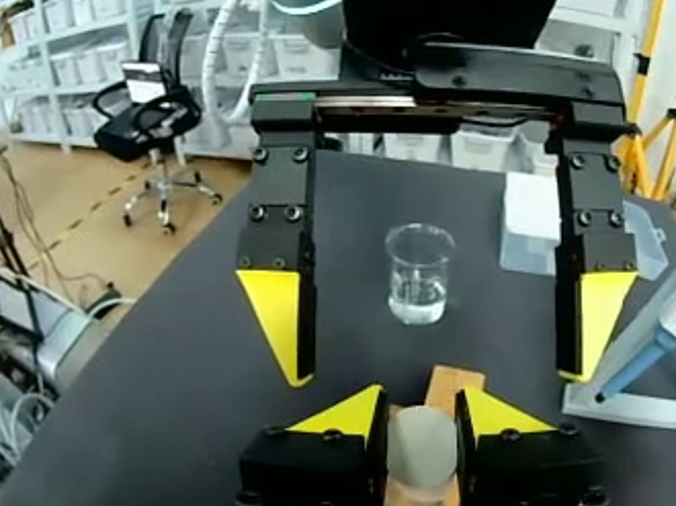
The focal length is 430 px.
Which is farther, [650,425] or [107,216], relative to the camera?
[107,216]

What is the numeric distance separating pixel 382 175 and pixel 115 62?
7.858 feet

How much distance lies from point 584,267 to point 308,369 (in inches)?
3.62

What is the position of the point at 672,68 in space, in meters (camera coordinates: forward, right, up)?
(1.530, 1.628, 0.933)

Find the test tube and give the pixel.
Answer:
(416, 478)

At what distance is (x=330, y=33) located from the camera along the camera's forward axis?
1.047 feet

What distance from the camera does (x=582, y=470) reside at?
0.208ft

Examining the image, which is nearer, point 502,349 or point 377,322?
point 502,349

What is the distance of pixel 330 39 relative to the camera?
0.329 meters

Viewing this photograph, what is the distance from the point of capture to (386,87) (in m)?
0.141

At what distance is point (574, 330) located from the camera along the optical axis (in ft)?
0.387

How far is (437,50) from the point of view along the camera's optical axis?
0.129m

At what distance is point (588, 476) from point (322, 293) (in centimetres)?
41.7

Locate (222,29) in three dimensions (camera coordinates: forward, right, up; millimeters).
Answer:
(245, -80, 139)

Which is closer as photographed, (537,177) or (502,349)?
(502,349)

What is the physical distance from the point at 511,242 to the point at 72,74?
3.195m

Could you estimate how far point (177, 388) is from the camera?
0.387 metres

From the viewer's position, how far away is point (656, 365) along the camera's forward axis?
0.339 meters
